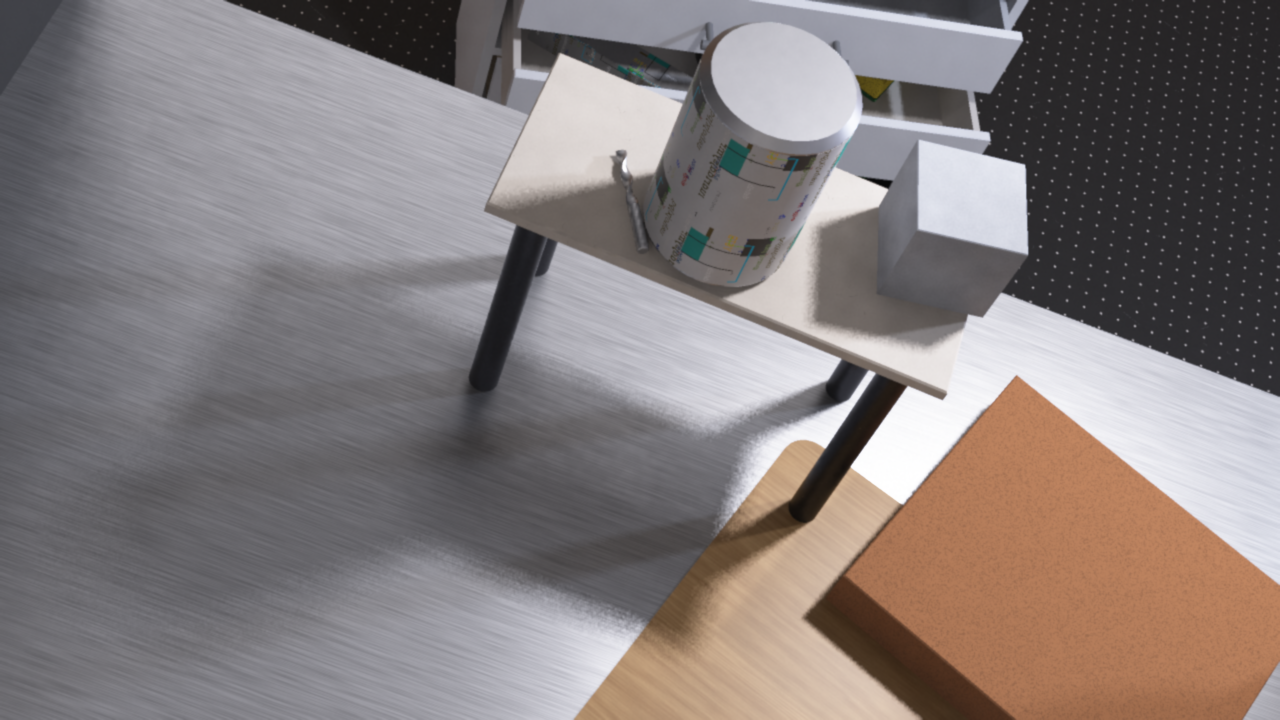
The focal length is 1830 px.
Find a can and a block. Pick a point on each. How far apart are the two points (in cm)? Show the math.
Can: pixel (750, 152), depth ≈ 77.7 cm
Block: pixel (952, 229), depth ≈ 84.3 cm
Gap across the image ≈ 10.1 cm
Depth gap = 84.3 − 77.7 = 6.6 cm
Straight-line distance = √(gap across the image² + depth gap²) = √(10.1² + 6.6²) = 12.1 cm
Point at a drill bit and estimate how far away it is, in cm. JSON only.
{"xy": [632, 205], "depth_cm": 86.8}
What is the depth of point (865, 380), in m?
1.056
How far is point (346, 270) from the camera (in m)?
1.010
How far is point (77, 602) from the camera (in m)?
0.874
